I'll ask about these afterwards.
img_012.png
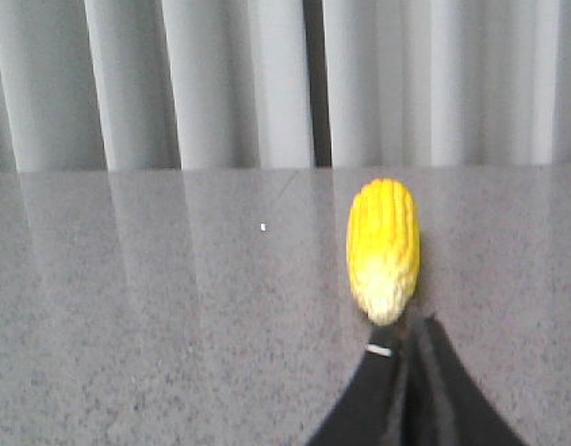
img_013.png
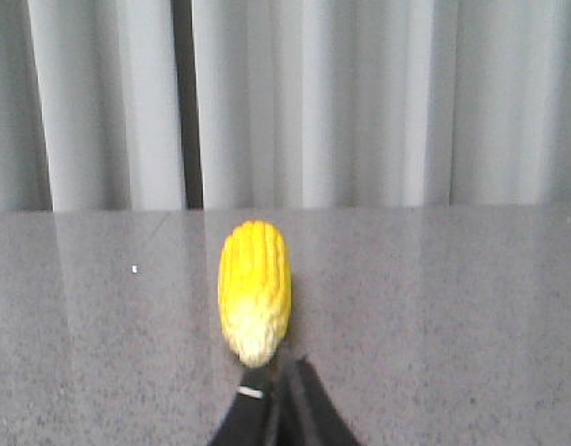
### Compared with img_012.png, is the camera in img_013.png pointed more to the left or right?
Right.

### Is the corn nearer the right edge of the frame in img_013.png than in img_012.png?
No.

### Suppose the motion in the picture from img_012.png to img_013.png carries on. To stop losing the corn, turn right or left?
Left.

